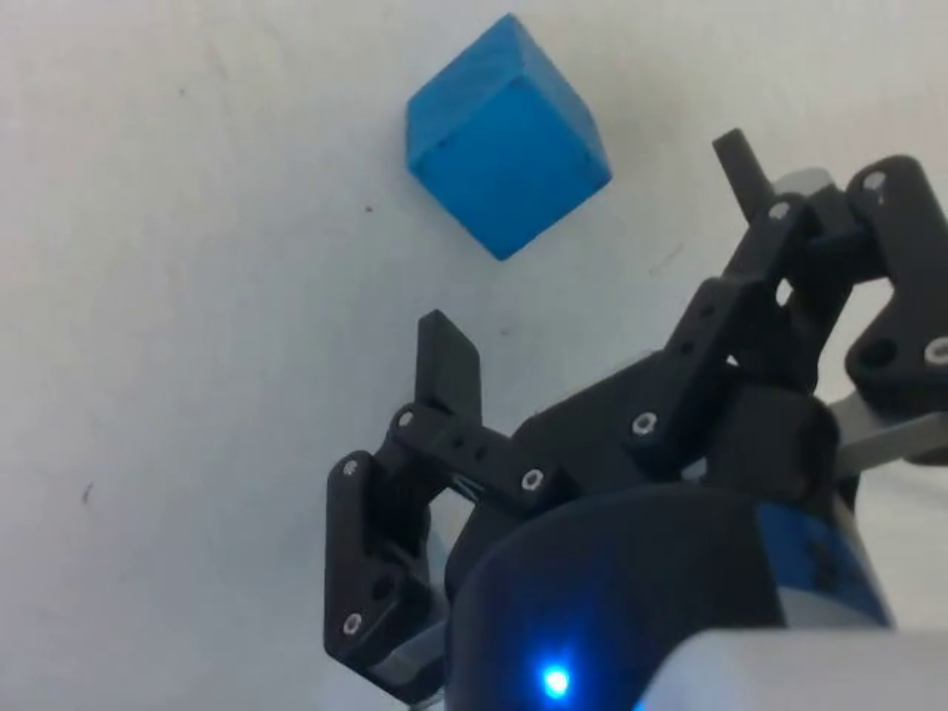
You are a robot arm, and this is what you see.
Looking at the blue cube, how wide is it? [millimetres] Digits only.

62

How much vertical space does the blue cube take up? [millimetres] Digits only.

49

